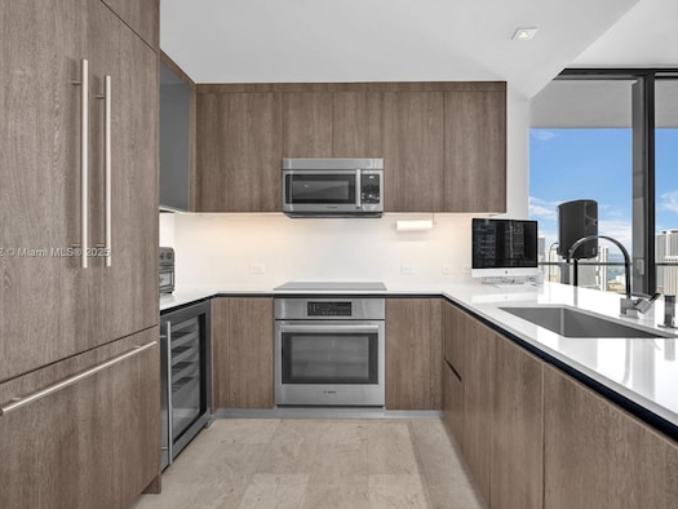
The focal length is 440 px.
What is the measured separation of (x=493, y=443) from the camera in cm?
174

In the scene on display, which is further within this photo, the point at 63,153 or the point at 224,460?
the point at 224,460

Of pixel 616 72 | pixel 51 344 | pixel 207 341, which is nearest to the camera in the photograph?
pixel 51 344

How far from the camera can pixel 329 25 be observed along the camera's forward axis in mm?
2436

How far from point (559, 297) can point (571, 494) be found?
1.48 m

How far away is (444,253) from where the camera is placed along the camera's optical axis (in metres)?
3.65

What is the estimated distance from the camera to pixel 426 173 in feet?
11.0

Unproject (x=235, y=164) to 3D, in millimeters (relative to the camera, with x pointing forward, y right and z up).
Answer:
(3432, -789, 691)

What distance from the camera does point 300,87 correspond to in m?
3.37

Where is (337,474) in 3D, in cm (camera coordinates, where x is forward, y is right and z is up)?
(232, 0, -115)

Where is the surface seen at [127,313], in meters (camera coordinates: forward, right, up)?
(1.85, -0.86, -0.24)

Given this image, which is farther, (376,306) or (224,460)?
(376,306)

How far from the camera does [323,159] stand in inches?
131

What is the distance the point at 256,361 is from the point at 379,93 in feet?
7.12

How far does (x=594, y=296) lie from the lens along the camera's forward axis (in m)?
2.38

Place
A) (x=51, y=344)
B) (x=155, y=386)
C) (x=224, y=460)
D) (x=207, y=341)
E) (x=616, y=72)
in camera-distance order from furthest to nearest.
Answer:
(x=616, y=72), (x=207, y=341), (x=224, y=460), (x=155, y=386), (x=51, y=344)

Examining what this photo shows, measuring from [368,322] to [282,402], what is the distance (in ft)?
2.71

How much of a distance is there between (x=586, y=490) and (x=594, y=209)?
2.74 meters

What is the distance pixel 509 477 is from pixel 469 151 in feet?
7.91

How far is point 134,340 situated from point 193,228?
1971 mm

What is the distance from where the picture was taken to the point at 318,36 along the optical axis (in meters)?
2.59

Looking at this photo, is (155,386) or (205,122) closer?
(155,386)

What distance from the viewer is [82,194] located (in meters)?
1.52
